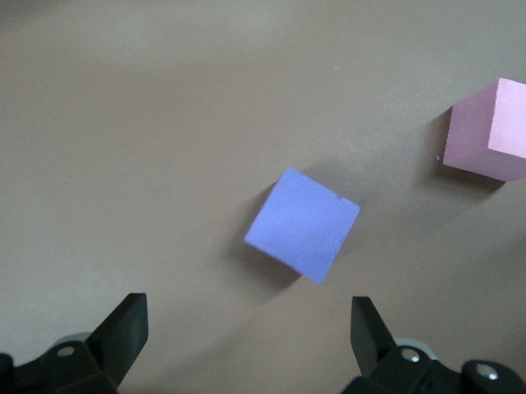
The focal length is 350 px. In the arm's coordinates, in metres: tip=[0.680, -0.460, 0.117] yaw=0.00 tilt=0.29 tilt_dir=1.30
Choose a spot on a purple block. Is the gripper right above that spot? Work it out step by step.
Purple block: pixel (301, 226)
Spot straight below the gripper: (248, 287)
Error right in the picture: about 0.036 m
Error up in the picture: about 0.046 m
Picture right, in the arm's axes = (cos(yaw), sin(yaw)) = (cos(0.00), sin(0.00)) = (1.000, 0.000)
Picture up, in the arm's axes = (-sin(yaw), cos(yaw)) = (0.000, 1.000)
Move = error right * picture right + error up * picture up = 0.036 * (1.000, 0.000) + 0.046 * (0.000, 1.000) = (0.036, 0.046) m
Target = tip + move = (0.680, -0.460) + (0.036, 0.046) = (0.716, -0.414) m
Length of the move = sqrt(0.036^2 + 0.046^2) = 0.058 m
Lined up (within 0.02 m)? 0.058 >= 0.02, so no
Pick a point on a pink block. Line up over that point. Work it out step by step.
Pink block: pixel (503, 127)
Spot straight below the gripper: (248, 287)
Error right in the picture: about 0.191 m
Error up in the picture: about 0.117 m
Picture right, in the arm's axes = (cos(yaw), sin(yaw)) = (cos(0.00), sin(0.00)) = (1.000, 0.000)
Picture up, in the arm's axes = (-sin(yaw), cos(yaw)) = (0.000, 1.000)
Move = error right * picture right + error up * picture up = 0.191 * (1.000, 0.000) + 0.117 * (0.000, 1.000) = (0.191, 0.117) m
Target = tip + move = (0.680, -0.460) + (0.191, 0.117) = (0.871, -0.343) m
Length of the move = sqrt(0.191^2 + 0.117^2) = 0.224 m
Lined up already (within 0.02 m)? 0.224 >= 0.02, so no
